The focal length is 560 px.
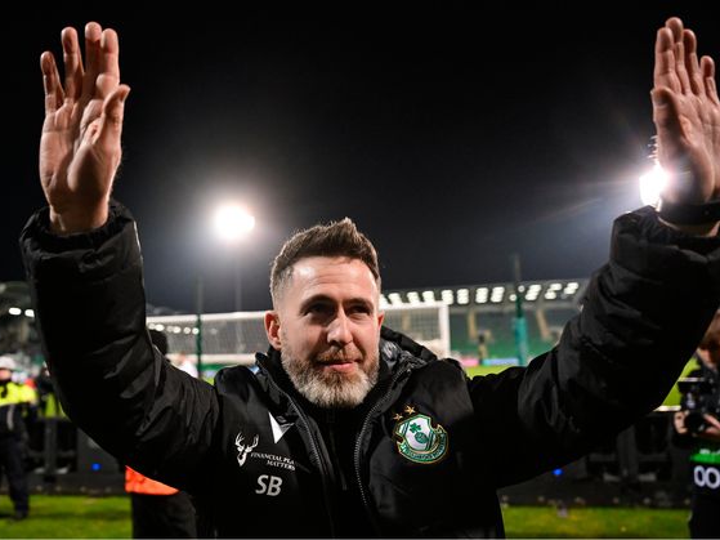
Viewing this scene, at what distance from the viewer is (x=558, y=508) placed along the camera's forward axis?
29.6ft

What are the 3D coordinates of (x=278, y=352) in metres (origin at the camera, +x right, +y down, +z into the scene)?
(-0.32, 0.32, 2.18)

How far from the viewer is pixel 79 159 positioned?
147 cm

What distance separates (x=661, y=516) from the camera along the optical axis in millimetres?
8358

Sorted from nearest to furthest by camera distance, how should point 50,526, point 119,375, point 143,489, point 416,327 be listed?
point 119,375, point 143,489, point 50,526, point 416,327

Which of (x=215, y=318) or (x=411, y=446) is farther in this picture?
(x=215, y=318)

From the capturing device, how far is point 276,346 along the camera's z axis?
221 centimetres

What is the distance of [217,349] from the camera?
16.5 m

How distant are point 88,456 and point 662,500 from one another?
33.3ft

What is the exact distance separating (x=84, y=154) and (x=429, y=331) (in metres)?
13.9

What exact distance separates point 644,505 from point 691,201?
356 inches

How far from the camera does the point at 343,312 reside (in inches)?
78.8

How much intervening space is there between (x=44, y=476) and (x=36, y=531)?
2984 millimetres

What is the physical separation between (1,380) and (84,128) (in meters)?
9.49

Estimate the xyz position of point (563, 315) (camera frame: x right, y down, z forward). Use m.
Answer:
(6.97, 1.55, 19.05)

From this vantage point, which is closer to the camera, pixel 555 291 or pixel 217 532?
pixel 217 532

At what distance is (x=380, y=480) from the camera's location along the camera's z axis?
1.74 m

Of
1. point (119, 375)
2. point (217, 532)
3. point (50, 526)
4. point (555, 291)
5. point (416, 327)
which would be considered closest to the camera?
point (119, 375)

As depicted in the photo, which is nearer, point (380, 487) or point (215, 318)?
point (380, 487)

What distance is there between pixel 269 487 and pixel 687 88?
1.76 m

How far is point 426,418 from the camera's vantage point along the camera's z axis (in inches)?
73.9

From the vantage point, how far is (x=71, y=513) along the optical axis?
9.24m

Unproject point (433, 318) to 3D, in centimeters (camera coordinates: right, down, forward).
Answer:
(199, 133, 1510)
